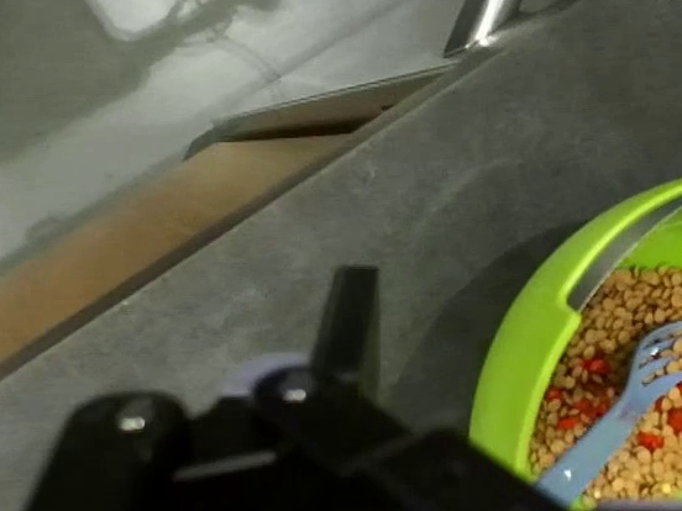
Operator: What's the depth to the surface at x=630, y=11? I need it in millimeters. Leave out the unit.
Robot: 337
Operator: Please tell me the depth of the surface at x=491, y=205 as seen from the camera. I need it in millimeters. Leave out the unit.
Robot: 329
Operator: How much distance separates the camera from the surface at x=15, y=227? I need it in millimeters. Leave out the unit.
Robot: 1091
